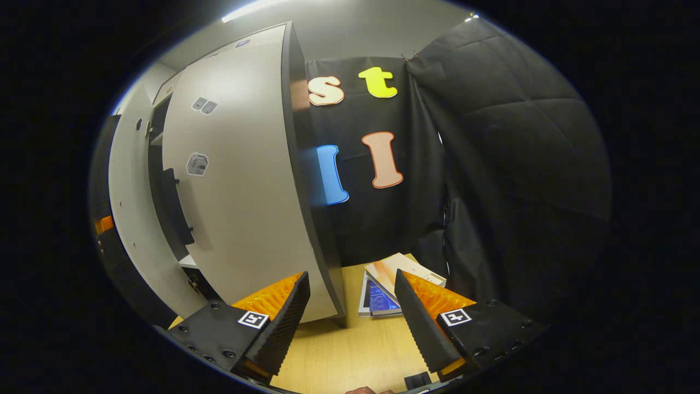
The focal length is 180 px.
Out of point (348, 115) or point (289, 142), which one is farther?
point (348, 115)

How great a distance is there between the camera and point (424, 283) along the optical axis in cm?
11.2

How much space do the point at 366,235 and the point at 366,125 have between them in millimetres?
615

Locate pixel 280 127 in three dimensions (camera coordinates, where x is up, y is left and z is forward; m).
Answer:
(0.142, 0.118, 0.256)

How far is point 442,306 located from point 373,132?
84.0cm

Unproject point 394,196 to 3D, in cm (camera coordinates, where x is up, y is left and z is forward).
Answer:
(2.7, -21.8, 85.1)

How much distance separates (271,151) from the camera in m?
0.258

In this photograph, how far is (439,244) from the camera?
2.849 ft

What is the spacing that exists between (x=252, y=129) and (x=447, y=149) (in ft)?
2.730

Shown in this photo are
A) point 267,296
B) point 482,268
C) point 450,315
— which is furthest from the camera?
point 482,268

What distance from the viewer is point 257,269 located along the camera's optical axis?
282 mm

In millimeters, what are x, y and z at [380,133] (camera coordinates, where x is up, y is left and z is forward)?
(376, -145, 792)

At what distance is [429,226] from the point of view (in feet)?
2.866

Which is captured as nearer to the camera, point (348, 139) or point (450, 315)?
point (450, 315)

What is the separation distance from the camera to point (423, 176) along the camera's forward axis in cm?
84.1

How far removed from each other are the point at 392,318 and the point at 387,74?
1312mm

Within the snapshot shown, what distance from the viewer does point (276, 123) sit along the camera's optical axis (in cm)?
25.2

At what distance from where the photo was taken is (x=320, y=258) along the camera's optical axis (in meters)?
0.325

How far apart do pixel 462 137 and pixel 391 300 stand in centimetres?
77.2

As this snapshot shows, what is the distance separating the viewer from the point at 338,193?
28.86 inches

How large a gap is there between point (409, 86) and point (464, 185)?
0.698 meters

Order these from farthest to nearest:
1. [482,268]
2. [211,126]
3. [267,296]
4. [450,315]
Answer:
[482,268] → [211,126] → [267,296] → [450,315]

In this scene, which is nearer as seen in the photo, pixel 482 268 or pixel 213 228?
pixel 213 228
